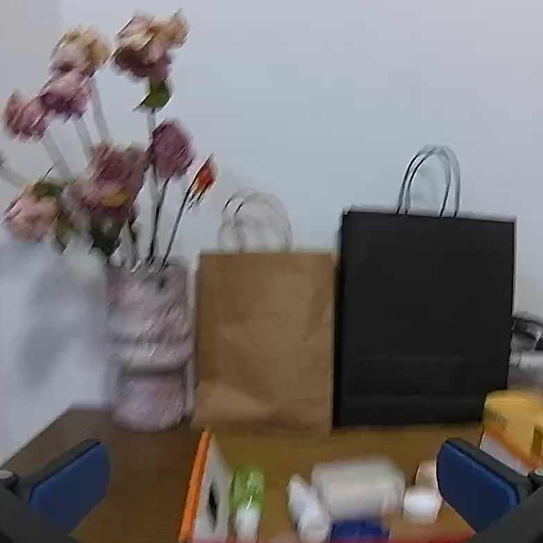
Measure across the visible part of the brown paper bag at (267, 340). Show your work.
True size ≈ 20.8 cm
Opposite edges: (197, 339), (332, 342)
Size in the image = √((332 - 197)² + (342 - 339)²) = 135 px
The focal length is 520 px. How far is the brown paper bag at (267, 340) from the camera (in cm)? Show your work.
Distance from the camera = focal length × true size / size in the image = 520 × 20.8 / 135 = 80.1 cm
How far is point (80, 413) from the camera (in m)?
0.784
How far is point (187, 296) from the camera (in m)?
0.762
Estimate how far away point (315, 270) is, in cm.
75.9
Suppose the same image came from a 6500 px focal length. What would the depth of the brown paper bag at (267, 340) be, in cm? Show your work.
Distance from the camera = focal length × true size / size in the image = 6500 × 20.8 / 135 = 1001.5 cm
